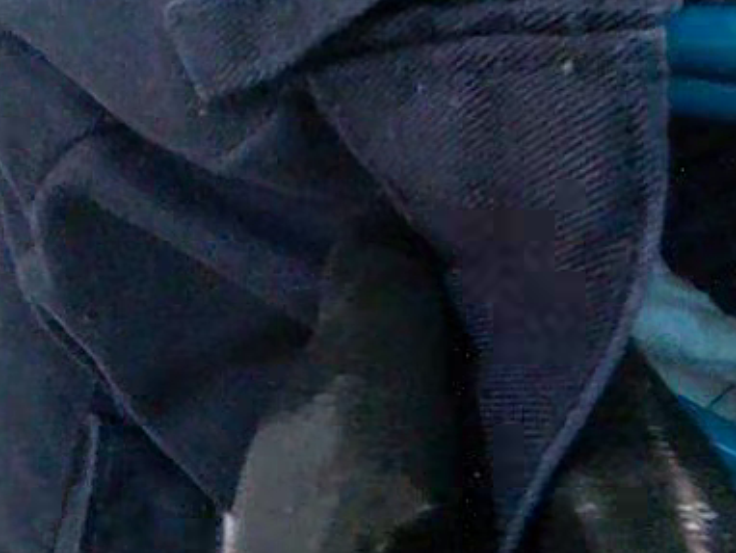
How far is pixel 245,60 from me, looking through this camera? It's 3 in away.
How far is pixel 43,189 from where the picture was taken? 5 in, roughly.
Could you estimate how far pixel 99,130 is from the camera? About 5 in from the camera.
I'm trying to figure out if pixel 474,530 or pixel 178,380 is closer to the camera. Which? That would be pixel 474,530.
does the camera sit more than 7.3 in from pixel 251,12 nope
